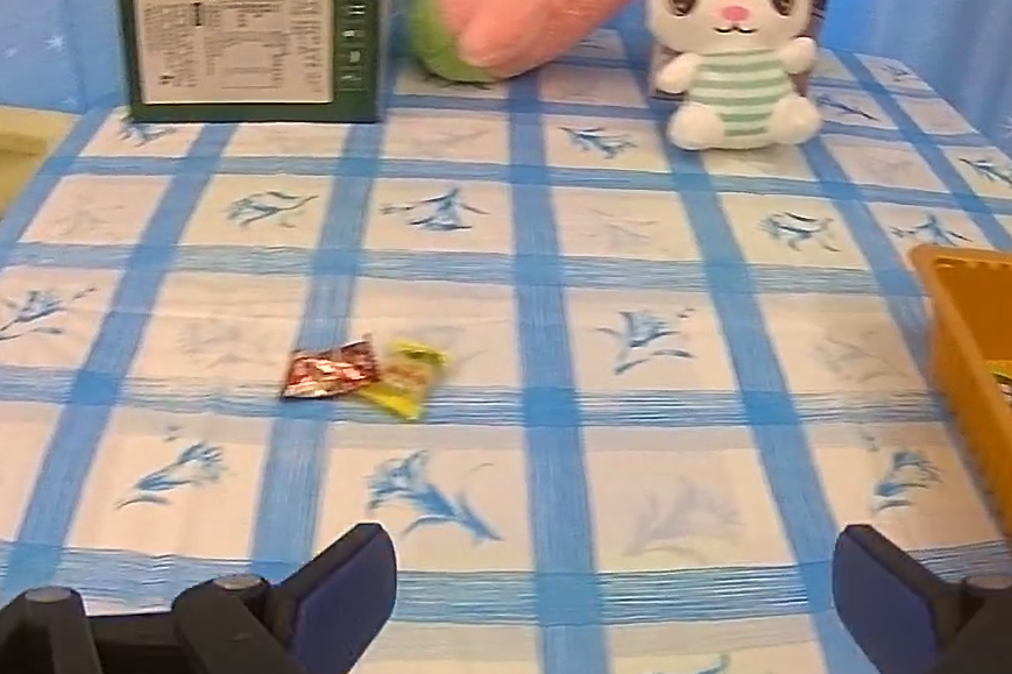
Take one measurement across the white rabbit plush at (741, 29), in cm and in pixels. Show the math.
True size ≈ 11.8 cm
Endpoints: (654, 36), (806, 25)
Apparent size = √((806 - 654)² + (36 - 25)²) = 152 px
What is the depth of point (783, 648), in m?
0.345
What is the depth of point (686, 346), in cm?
49.1
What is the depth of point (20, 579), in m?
0.303
